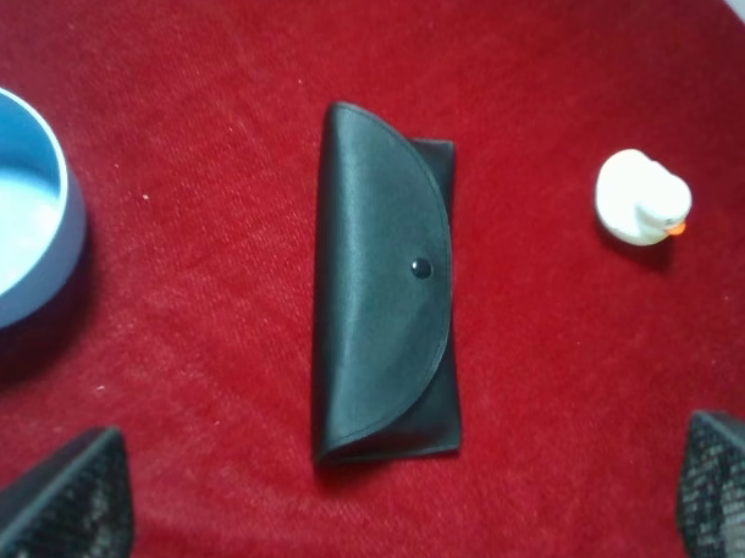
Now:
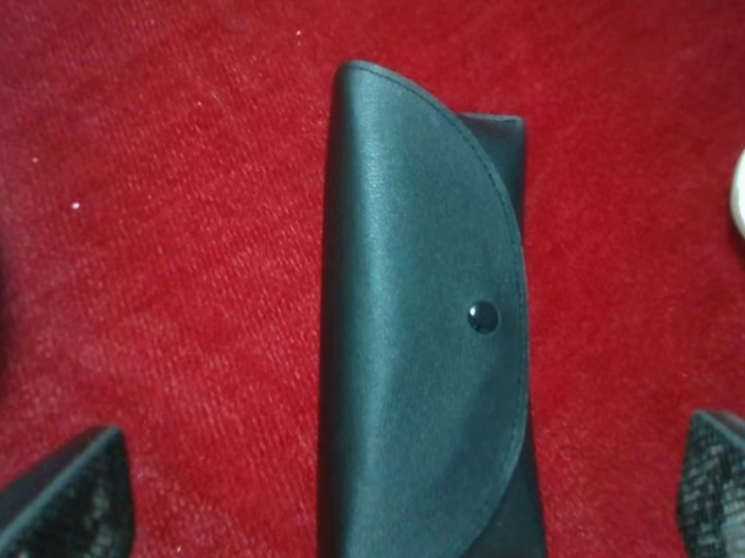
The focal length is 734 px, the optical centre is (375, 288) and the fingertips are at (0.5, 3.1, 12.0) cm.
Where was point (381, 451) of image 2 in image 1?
[353, 348]
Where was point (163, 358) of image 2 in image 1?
[205, 299]
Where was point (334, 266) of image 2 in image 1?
[323, 235]
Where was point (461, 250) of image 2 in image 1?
[407, 225]
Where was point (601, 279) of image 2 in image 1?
[505, 252]
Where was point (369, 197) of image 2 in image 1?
[348, 190]
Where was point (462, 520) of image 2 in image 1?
[403, 393]
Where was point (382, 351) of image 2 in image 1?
[355, 286]
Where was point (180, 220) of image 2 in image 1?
[217, 208]
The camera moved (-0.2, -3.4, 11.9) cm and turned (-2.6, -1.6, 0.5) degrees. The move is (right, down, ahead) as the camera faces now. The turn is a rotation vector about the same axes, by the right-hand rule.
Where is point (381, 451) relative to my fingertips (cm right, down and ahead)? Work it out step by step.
In image 1: (353, 348)
Lens distortion: small
With the camera's turn undone = (353, 348) rotated by (2.6, 1.6, -0.5) degrees = (374, 315)
Disparity in y = 315 - 451 = -136 px
Pixels from centre = 315 - 288 = 27 px
Depth = (focal length · move down - pixels from centre · move ahead) / disparity = (734 · (-3.4) - 27 · 11.9) / (-136) = (-2495.6 - 321.3) / (-136) = -2816.9 / (-136) = 20.7 cm
Right of the camera = (x - centre x) · depth / focal length = (381 - 375) · 20.7 / 734 = 0.2 cm
Down from the camera = (y - centre y) · depth / focal length = (451 - 288) · 20.7 / 734 = 4.6 cm
From the fingertips = (right, down, depth) - fingertips = (0.2, 4.6, 20.7) - (0.5, 3.1, 12.0) = (-0.3, 1.5, 8.7) cm
Between the fingers? no
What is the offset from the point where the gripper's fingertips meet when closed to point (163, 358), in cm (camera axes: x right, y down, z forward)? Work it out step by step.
In image 1: (205, 299)
Lens distortion: small
With the camera's turn undone = (205, 299) rotated by (2.6, 1.6, -0.5) degrees = (226, 267)
Disparity in y = 267 - 358 = -91 px
Pixels from centre = 267 - 288 = -21 px
Depth = (focal length · move down - pixels from centre · move ahead) / disparity = (734 · (-3.4) - (-21) · 11.9) / (-91) = (-2495.6 - (-249.9)) / (-91) = -2245.7 / (-91) = 24.7 cm
Right of the camera = (x - centre x) · depth / focal length = (163 - 375) · 24.7 / 734 = -7.1 cm
Down from the camera = (y - centre y) · depth / focal length = (358 - 288) · 24.7 / 734 = 2.4 cm
From the fingertips = (right, down, depth) - fingertips = (-7.1, 2.4, 24.7) - (0.5, 3.1, 12.0) = (-7.6, -0.7, 12.7) cm
Between the fingers? no
